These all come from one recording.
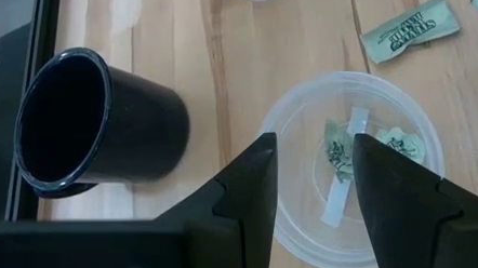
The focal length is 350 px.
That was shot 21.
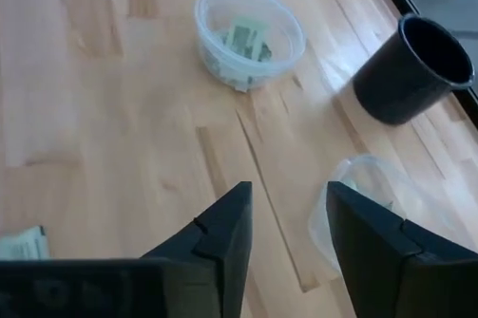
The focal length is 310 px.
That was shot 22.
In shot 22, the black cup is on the right.
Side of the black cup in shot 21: left.
